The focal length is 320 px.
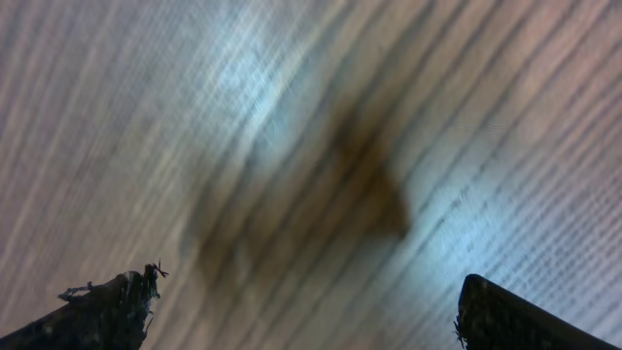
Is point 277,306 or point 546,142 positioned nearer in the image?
point 546,142

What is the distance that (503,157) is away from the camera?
0.378 ft

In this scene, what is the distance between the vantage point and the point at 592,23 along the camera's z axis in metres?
0.104

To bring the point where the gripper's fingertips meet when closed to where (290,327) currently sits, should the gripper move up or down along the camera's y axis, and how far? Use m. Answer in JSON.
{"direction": "down", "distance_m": 0.032}

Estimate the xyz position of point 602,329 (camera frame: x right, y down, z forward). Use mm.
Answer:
(120, 64, 129)

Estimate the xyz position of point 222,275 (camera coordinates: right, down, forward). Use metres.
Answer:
(-0.036, 0.043, 0.132)

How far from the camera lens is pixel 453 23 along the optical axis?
106mm

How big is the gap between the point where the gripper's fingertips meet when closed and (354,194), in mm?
42

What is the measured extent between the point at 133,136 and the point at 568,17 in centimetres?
15.9

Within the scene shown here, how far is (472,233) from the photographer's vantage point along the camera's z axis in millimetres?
122

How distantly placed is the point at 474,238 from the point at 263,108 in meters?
0.095

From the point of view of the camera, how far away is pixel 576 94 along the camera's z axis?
10.9cm

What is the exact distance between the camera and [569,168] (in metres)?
0.115

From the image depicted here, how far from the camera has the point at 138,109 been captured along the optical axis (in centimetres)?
11.8

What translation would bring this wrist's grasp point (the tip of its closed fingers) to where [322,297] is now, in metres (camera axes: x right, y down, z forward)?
(0.006, 0.017, 0.037)

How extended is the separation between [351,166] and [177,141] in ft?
0.219

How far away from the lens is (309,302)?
13.3 cm

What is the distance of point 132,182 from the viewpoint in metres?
0.125

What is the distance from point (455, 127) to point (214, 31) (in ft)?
0.304

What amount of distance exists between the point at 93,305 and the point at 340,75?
97mm

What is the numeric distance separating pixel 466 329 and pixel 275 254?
71 millimetres

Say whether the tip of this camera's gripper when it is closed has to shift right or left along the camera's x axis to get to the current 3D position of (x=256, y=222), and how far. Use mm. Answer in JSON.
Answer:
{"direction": "left", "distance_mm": 21}

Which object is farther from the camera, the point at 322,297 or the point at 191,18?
the point at 322,297

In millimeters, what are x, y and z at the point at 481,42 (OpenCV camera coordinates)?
(59, -45, 107)
